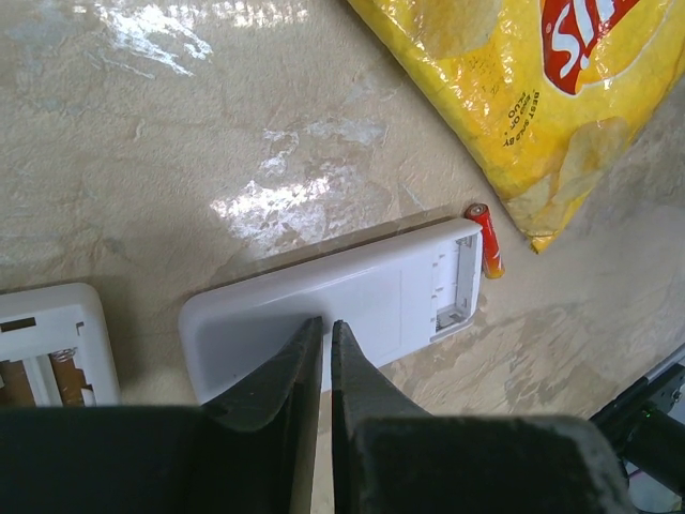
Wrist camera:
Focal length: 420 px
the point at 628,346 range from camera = 386 millimeters
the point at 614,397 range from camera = 420 millimeters
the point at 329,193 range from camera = 155 millimeters
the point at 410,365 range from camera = 220 millimeters
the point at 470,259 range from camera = 194 millimeters
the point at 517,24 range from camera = 149 millimeters
